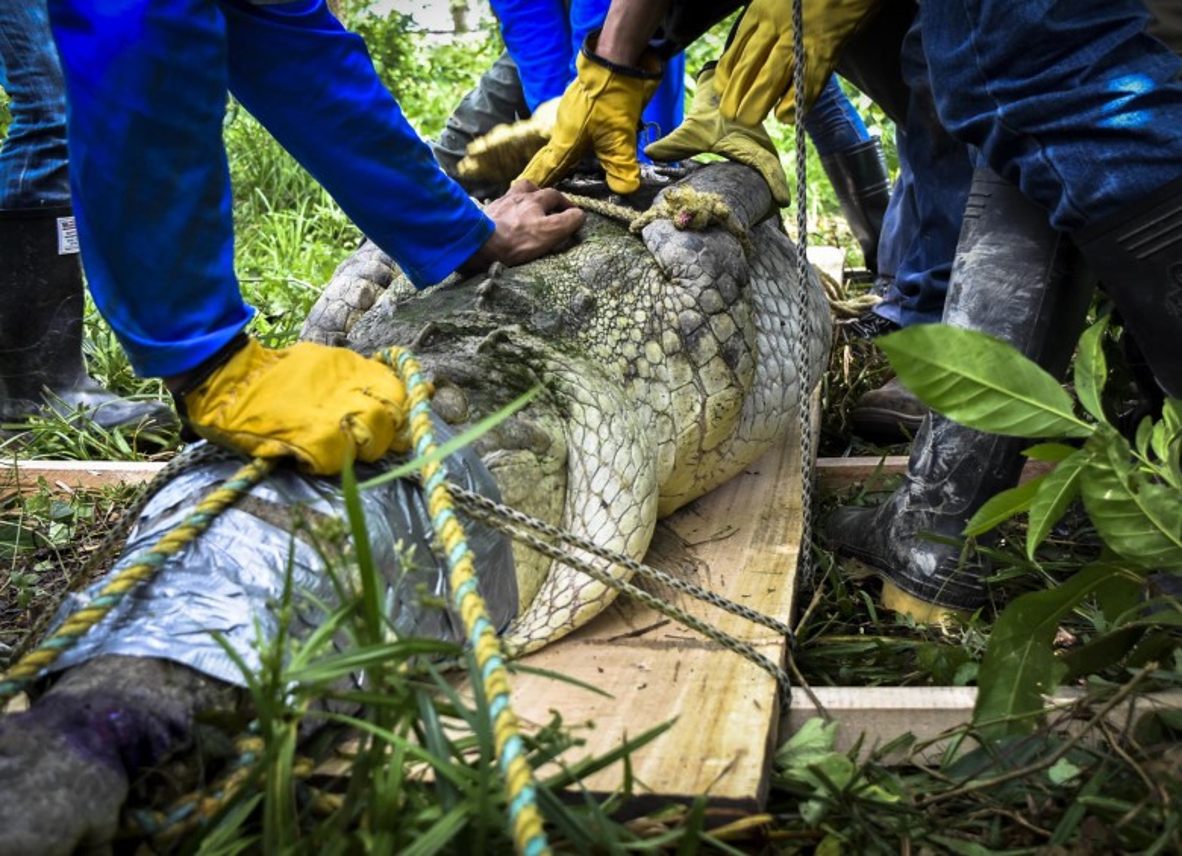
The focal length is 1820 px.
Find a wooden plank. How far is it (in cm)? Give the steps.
Position in the image: (684, 659)
Edge pixels: (611, 790), (793, 435)
Span in the image = √((793 − 611)² + (790 − 435)²) = 399 px
True span ≈ 32.0 cm
Depth = focal length × true span ÷ span in the image = 1820 × 32.0 ÷ 399 = 146.0 cm
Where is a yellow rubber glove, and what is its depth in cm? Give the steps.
Position in the image: (302, 405)
Edge pixels: (184, 397), (406, 412)
Span in the image = √((406 − 184)² + (412 − 397)²) = 223 px
True span ≈ 16.9 cm
Depth = focal length × true span ÷ span in the image = 1820 × 16.9 ÷ 223 = 137.9 cm
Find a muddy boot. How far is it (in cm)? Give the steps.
Position in the image: (953, 455)
Edge pixels: (899, 609), (1038, 209)
Span in the image = √((1038 − 899)² + (609 − 209)²) = 423 px
True span ≈ 39.0 cm
Depth = focal length × true span ÷ span in the image = 1820 × 39.0 ÷ 423 = 167.8 cm
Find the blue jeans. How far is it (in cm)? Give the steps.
Position in the image: (923, 203)
Edge pixels: (917, 21), (917, 321)
Span in the image = 321 − 21 = 300 px
True span ≈ 38.0 cm
Depth = focal length × true span ÷ span in the image = 1820 × 38.0 ÷ 300 = 230.5 cm
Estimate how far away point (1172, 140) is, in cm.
149.8
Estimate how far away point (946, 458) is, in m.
1.692
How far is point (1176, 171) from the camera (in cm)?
150.3
